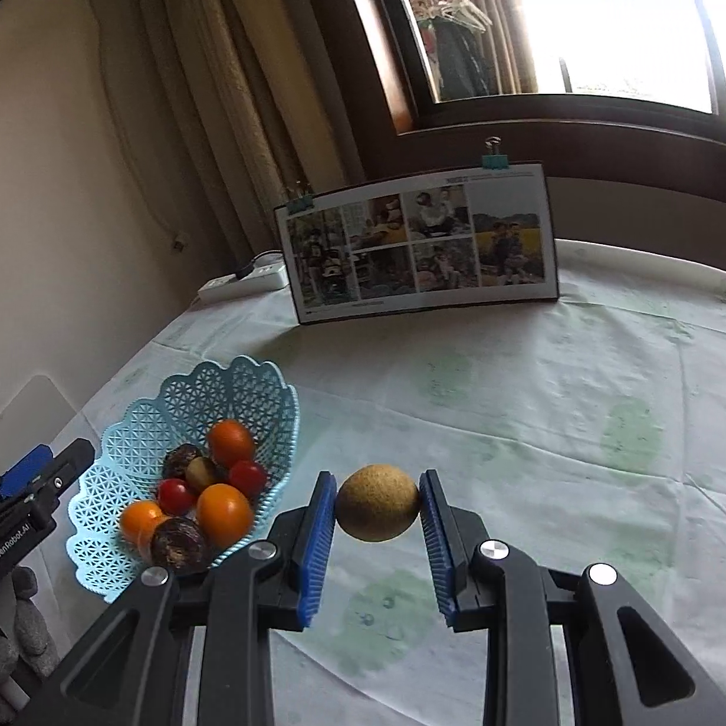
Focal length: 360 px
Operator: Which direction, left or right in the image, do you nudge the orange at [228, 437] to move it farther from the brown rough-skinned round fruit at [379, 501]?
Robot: Left.
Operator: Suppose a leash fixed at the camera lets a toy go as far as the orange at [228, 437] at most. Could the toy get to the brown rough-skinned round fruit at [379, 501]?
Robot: Yes.
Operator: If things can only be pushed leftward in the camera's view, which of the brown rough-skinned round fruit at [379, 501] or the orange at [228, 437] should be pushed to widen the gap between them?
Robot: The orange.
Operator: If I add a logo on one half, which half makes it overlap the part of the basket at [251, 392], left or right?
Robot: Left.
